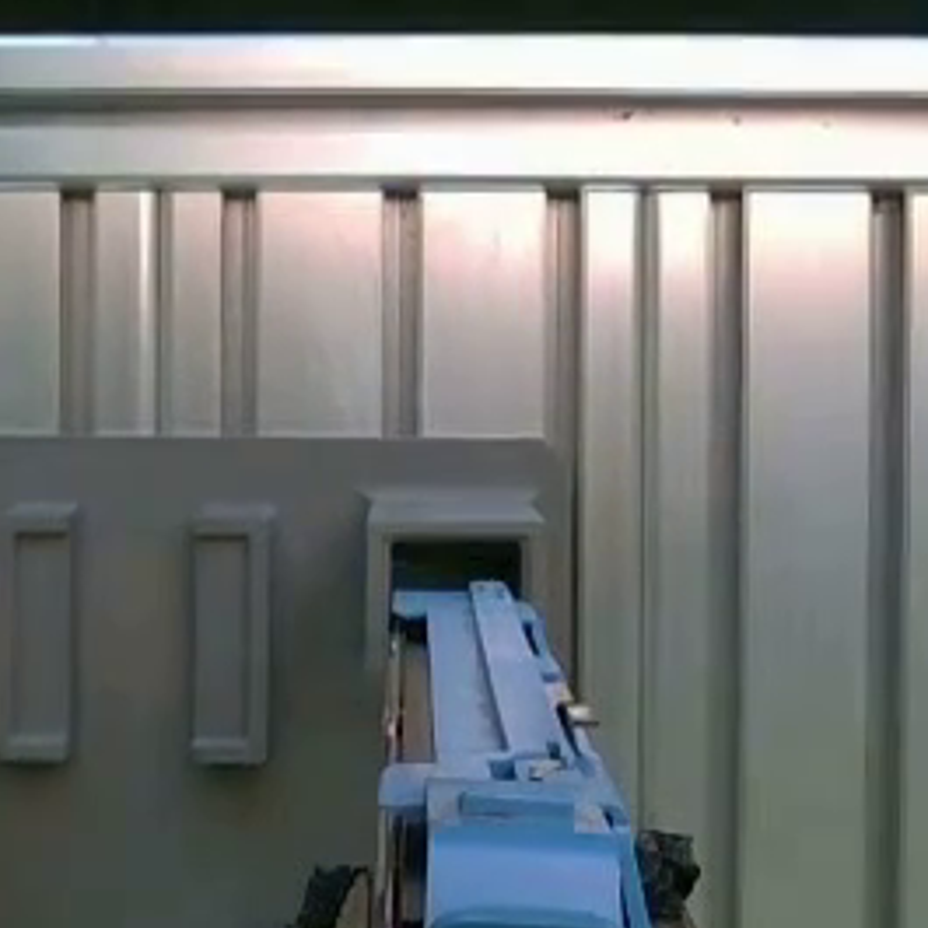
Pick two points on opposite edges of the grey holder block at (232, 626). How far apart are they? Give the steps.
Physical size ≈ 6.0 cm
Endpoints: (232, 506), (232, 765)
Apparent size = 765 - 506 = 259 px
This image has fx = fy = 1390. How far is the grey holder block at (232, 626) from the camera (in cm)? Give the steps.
Distance = focal length * physical size / apparent size = 1390 * 6.0 / 259 = 32.2 cm
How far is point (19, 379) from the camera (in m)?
0.338
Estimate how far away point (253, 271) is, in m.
0.339
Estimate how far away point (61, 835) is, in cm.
33.1
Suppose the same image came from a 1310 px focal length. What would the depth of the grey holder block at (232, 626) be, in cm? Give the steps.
Distance = focal length * physical size / apparent size = 1310 * 6.0 / 259 = 30.3 cm
